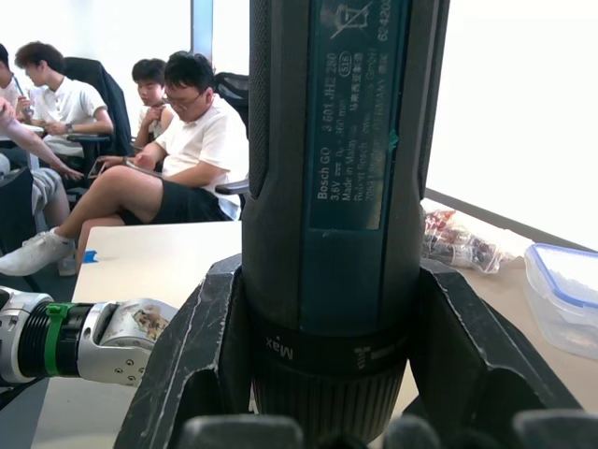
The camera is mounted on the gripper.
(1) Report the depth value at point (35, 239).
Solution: Point (35, 239) sits about 50.9 inches away.
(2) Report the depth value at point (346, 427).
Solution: Point (346, 427) sits about 3.1 inches away.
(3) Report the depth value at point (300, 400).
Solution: Point (300, 400) sits about 3.0 inches away.
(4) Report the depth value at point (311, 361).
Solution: Point (311, 361) sits about 2.8 inches away.
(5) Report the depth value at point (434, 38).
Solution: Point (434, 38) sits about 2.4 inches away.
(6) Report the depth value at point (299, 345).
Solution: Point (299, 345) sits about 2.8 inches away.
